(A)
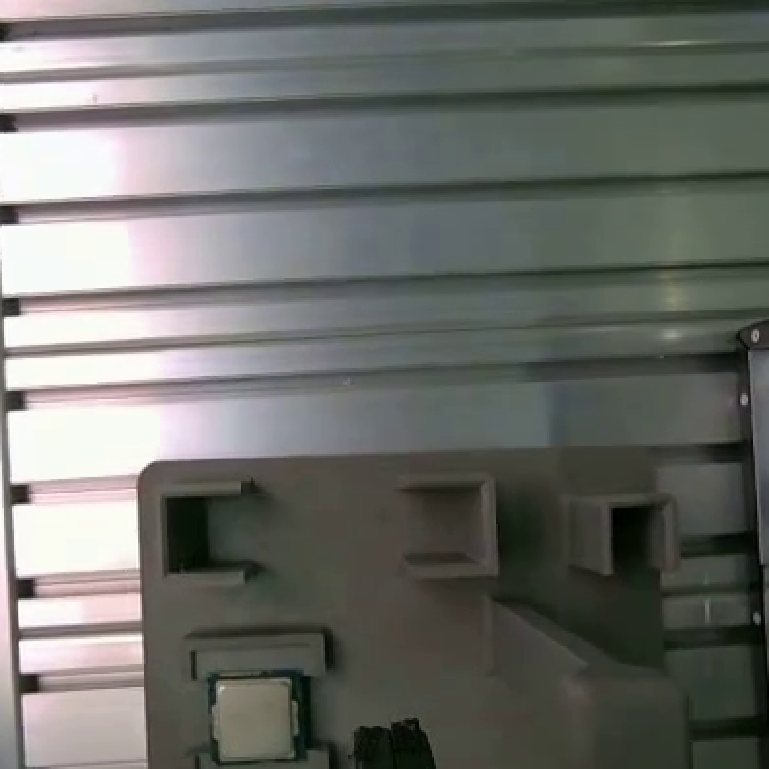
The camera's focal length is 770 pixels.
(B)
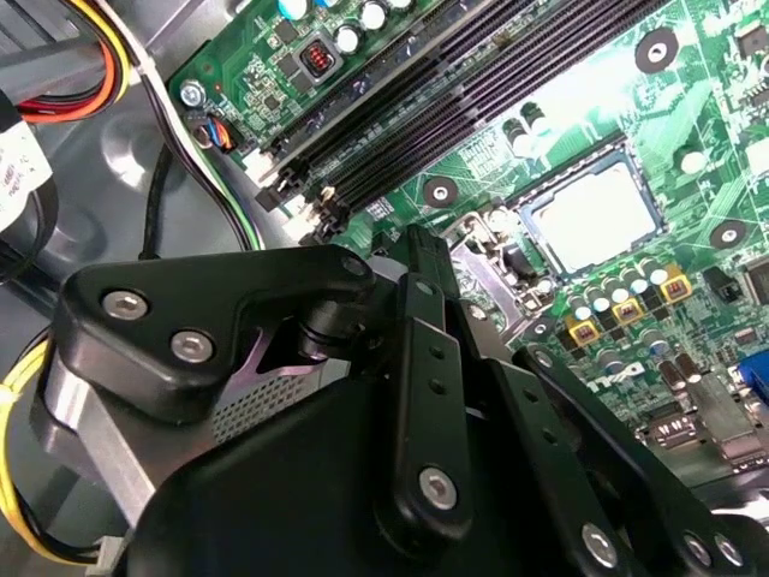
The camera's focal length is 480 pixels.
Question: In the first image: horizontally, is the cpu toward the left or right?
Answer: left

